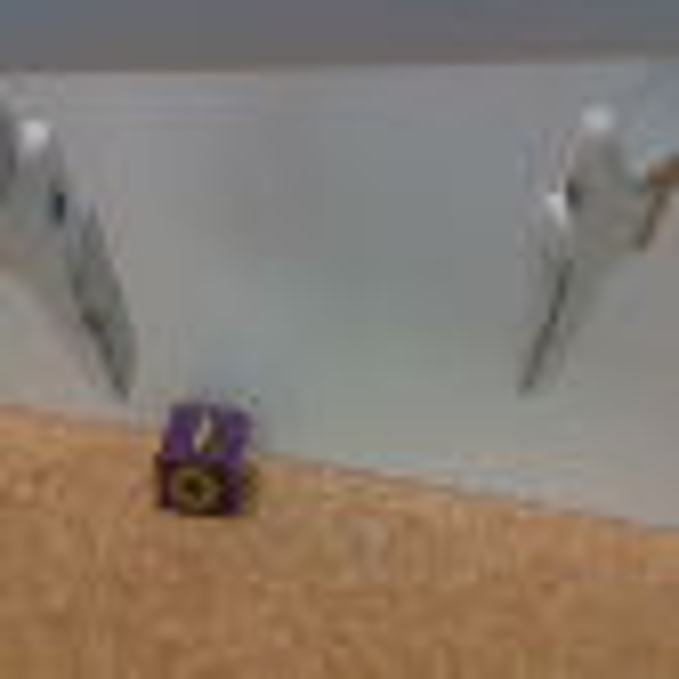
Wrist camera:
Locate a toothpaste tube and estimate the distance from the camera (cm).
This photo doesn't show any toothpaste tube.
Give me the range from the camera to point 286,400. (in cm) Reply in plain English.
41.0 cm.
What distance separates the block from the camera (cm)? Reply in plain English.
It's roughly 37.5 cm from the lens.
In this picture, how far from the camera is point 157,84 (cm)? Reply in plain English.
34.0 cm, roughly.
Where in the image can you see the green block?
There isn't a green block in this view.
